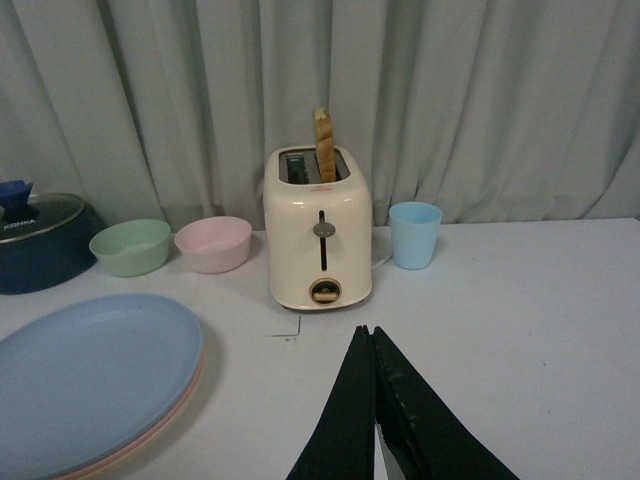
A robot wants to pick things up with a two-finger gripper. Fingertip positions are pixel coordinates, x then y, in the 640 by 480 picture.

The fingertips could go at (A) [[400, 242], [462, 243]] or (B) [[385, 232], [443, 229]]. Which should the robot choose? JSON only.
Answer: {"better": "B", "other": "slips"}

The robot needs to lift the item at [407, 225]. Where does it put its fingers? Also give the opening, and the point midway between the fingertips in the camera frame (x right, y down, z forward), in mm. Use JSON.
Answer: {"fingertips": [[382, 225], [444, 232]], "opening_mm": 90, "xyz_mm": [137, -23, 589]}

